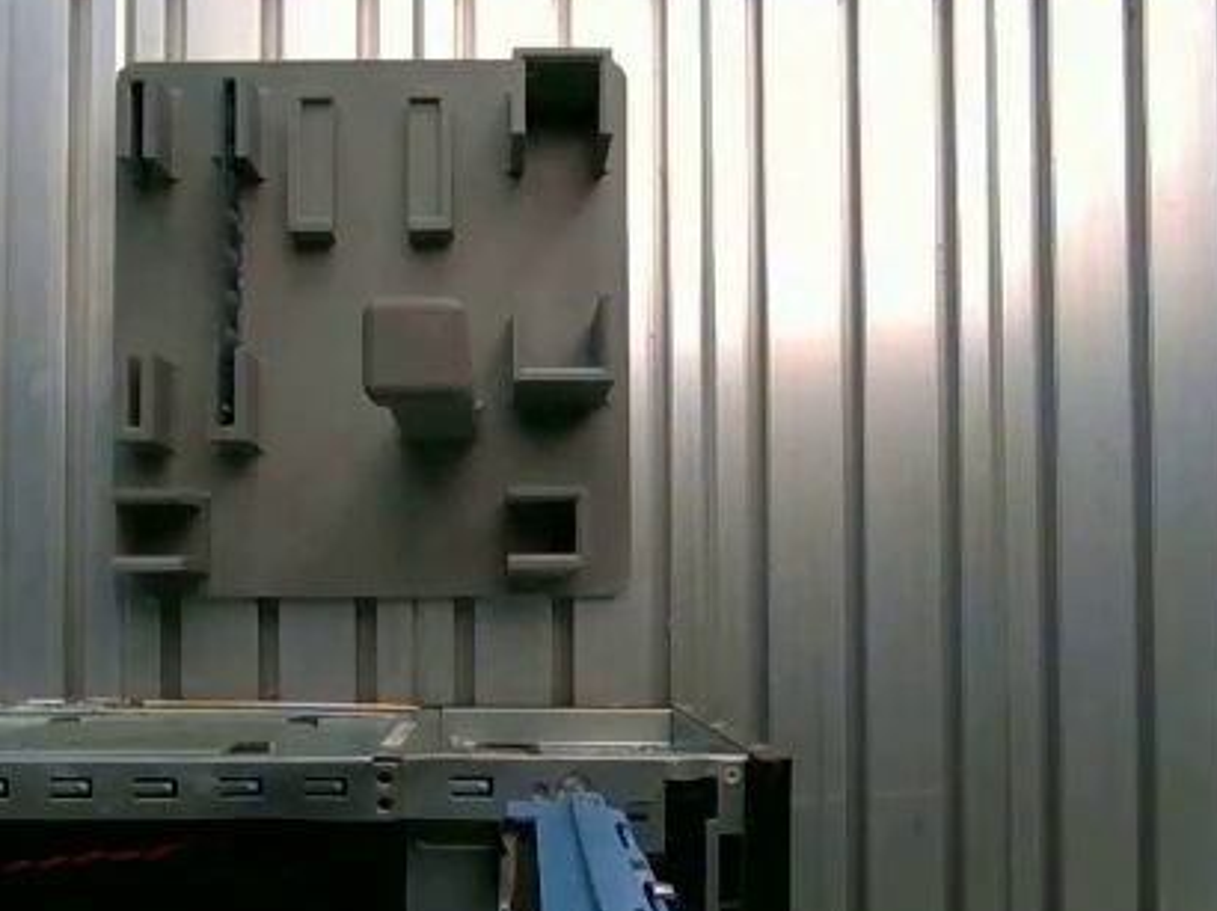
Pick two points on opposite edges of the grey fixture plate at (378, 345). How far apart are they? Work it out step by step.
True size ≈ 21.2 cm
Edges: (371, 63), (371, 594)
Apparent size = 594 − 63 = 531 px
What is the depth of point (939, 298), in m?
0.479
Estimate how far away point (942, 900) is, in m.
0.473
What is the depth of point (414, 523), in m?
0.468
